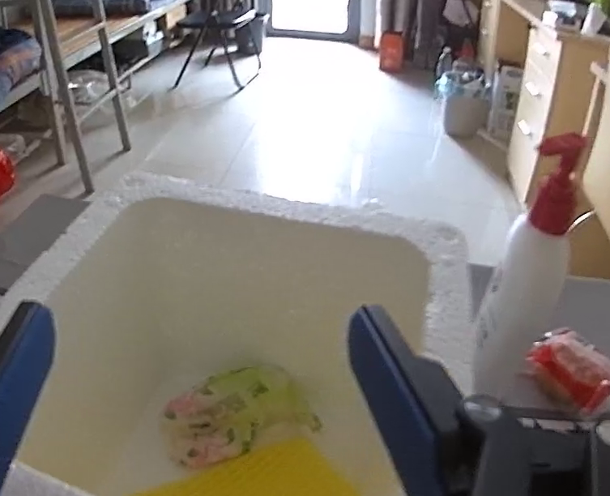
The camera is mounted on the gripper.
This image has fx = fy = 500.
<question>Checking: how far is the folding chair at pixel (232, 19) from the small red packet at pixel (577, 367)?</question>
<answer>Somewhere around 281 cm.</answer>
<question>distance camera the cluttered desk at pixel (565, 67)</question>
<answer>It's roughly 146 cm from the lens.</answer>
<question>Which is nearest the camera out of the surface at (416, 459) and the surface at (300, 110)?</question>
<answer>The surface at (416, 459) is closer to the camera.</answer>
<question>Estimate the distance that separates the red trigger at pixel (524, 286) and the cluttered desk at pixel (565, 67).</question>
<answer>I'd say 155 cm.</answer>
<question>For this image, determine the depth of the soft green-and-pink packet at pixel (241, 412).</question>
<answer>Estimated at 26 cm.</answer>
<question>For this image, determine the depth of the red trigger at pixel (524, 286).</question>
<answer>Depth: 26 cm.</answer>
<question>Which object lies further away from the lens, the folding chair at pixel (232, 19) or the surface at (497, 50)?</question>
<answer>That would be the folding chair at pixel (232, 19).</answer>
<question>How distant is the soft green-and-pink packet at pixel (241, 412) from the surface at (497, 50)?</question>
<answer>About 249 cm, straight-line.</answer>
